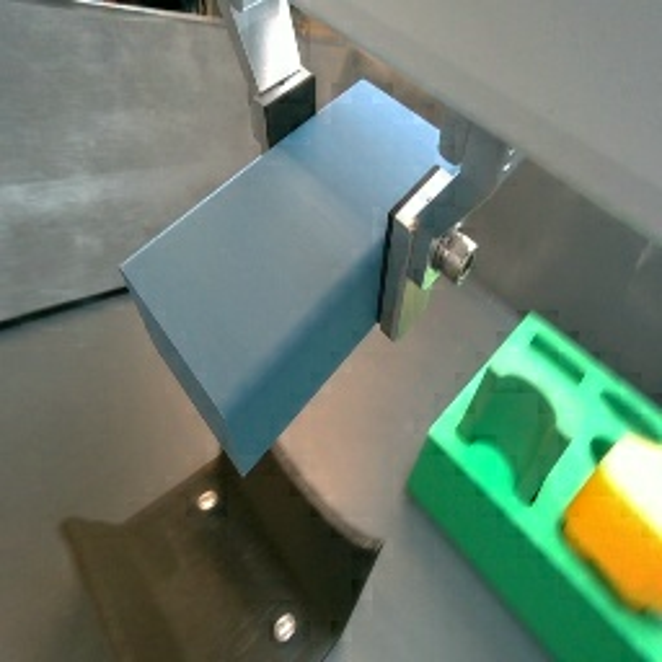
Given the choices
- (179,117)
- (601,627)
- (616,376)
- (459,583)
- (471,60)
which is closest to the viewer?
(471,60)

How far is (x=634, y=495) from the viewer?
22.4 cm

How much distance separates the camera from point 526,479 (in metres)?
0.268

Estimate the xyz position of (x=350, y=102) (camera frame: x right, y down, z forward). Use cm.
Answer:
(1.0, -6.4, 15.1)

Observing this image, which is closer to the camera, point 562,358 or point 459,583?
point 459,583

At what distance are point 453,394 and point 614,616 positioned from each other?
19.3 cm

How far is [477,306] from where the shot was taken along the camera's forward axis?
0.530 meters

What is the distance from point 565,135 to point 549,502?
10.52 inches

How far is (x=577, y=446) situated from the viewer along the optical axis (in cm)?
32.3

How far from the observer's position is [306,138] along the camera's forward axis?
14.2 centimetres

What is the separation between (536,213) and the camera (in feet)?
1.683

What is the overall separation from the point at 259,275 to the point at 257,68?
60 millimetres

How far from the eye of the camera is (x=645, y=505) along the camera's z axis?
0.726ft

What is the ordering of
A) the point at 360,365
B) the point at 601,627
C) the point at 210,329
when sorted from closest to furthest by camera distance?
the point at 210,329
the point at 601,627
the point at 360,365

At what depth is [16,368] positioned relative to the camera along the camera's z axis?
0.293 m

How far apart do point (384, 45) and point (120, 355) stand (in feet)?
1.007

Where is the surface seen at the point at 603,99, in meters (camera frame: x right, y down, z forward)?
(0.040, -0.025, 0.057)

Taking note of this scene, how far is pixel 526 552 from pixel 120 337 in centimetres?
32.8

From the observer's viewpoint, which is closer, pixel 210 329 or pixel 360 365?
pixel 210 329

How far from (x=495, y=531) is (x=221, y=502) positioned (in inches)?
7.21

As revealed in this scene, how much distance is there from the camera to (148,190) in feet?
1.288

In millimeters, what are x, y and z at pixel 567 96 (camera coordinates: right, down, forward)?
(37, -27, 61)

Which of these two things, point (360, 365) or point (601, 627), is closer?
point (601, 627)
